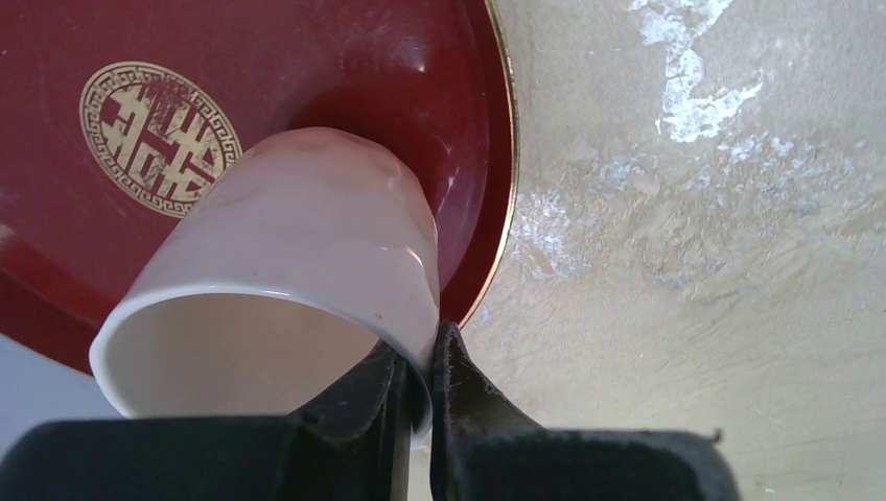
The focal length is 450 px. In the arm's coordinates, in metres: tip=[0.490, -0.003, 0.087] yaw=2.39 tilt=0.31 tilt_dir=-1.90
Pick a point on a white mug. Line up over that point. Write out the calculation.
White mug: at (287, 276)
Where the gripper would land: (449, 232)
Offset right in the image: about -0.024 m
Offset up in the image: about 0.043 m, ignoring height (the point only appears below the landing spot because of the viewpoint)
Image right, in the arm's axes = (cos(yaw), sin(yaw)) = (cos(2.39), sin(2.39)) = (-0.731, 0.683)
Image up, in the arm's axes = (-sin(yaw), cos(yaw)) = (-0.683, -0.731)
Move = offset right * image right + offset up * image up = -0.024 * (-0.731, 0.683) + 0.043 * (-0.683, -0.731) = (-0.012, -0.048) m
Goal = tip + move = (0.490, -0.003) + (-0.012, -0.048) = (0.478, -0.051) m
Length of the move = sqrt((-0.012)^2 + (-0.048)^2) = 0.049 m
Lined up to begin with (within 0.02 m)? 0.049 >= 0.02, so no
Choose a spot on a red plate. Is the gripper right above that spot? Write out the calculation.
Red plate: at (148, 88)
Where the gripper would land: (449, 232)
Offset right in the image: about -0.123 m
Offset up in the image: about 0.059 m
Image right, in the arm's axes = (cos(yaw), sin(yaw)) = (cos(2.39), sin(2.39)) = (-0.731, 0.683)
Image up, in the arm's axes = (-sin(yaw), cos(yaw)) = (-0.683, -0.731)
Move = offset right * image right + offset up * image up = -0.123 * (-0.731, 0.683) + 0.059 * (-0.683, -0.731) = (0.050, -0.127) m
Goal = tip + move = (0.490, -0.003) + (0.050, -0.127) = (0.540, -0.130) m
Length of the move = sqrt(0.050^2 + (-0.127)^2) = 0.136 m
Lined up (within 0.02 m)? 0.136 >= 0.02, so no
